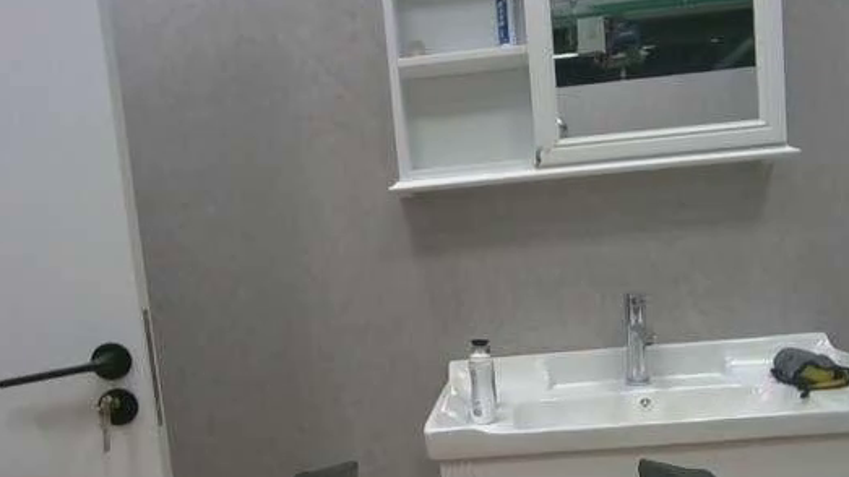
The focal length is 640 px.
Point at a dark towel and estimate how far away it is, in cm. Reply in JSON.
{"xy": [809, 370], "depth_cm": 116.2}
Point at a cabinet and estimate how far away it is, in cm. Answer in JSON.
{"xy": [466, 91], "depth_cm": 134.8}
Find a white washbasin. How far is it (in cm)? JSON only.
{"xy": [708, 401], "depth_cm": 124.7}
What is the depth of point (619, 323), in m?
1.381
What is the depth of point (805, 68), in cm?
129.3
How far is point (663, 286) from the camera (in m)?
1.365
